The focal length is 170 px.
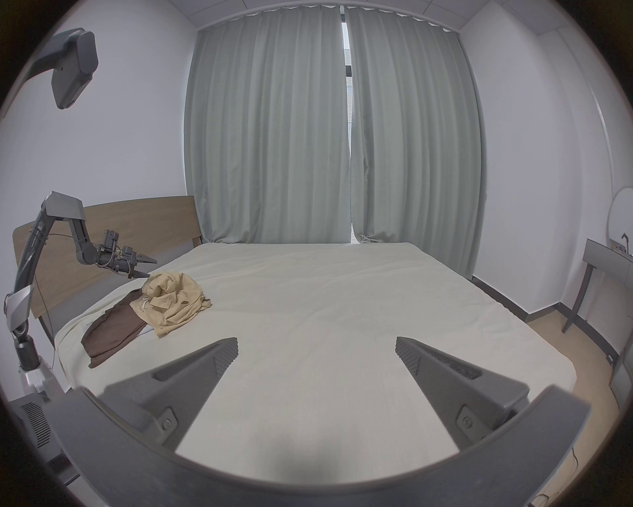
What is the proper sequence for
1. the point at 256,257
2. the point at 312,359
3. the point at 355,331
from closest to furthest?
1. the point at 312,359
2. the point at 355,331
3. the point at 256,257

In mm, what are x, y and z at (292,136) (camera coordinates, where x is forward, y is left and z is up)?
(1199, 189, 939)

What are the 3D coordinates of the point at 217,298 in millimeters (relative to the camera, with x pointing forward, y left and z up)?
(638, 410, -186)

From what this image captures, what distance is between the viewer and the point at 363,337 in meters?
0.445

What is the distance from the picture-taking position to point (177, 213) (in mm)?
1174

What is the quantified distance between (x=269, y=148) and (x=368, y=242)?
1152 millimetres

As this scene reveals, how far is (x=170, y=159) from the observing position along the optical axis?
108.4 cm

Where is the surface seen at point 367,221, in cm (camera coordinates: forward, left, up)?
(143.4, -45.0, 27.9)

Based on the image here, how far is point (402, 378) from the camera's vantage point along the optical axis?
0.995 feet

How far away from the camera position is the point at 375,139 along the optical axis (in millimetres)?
1151

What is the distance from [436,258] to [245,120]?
2.136 metres

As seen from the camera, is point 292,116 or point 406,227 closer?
point 292,116

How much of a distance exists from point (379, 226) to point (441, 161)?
819 millimetres

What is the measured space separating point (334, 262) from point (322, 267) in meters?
0.105

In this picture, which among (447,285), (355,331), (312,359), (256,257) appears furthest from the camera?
(256,257)

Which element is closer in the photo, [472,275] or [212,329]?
[212,329]

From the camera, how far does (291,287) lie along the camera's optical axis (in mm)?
740

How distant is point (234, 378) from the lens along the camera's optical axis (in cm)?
32.1

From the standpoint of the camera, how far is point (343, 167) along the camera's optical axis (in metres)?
1.273

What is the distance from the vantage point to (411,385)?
28.0 centimetres

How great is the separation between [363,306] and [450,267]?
145.4 cm

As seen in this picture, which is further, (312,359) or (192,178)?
(192,178)

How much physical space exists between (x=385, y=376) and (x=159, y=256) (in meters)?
1.504
